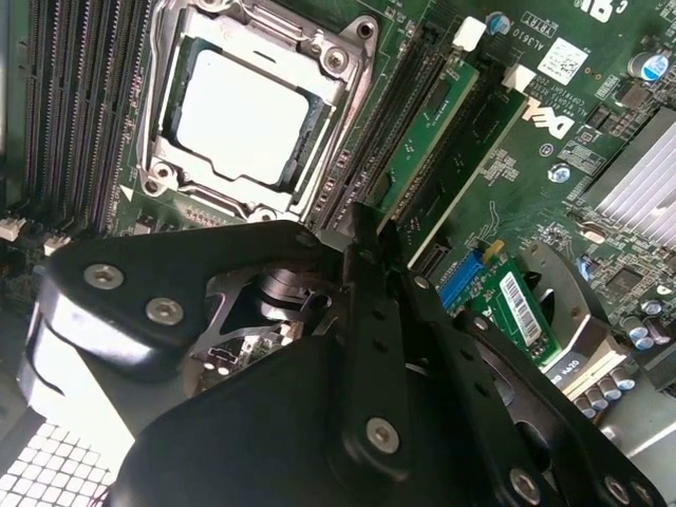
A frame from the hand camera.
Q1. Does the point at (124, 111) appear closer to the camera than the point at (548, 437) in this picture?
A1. nope

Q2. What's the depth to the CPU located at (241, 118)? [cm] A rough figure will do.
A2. 16

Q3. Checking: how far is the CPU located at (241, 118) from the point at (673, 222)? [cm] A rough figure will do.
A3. 17

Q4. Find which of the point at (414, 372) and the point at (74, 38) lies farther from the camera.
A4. point at (74, 38)

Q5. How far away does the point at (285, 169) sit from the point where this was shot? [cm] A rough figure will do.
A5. 17

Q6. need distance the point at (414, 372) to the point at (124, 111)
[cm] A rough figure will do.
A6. 15

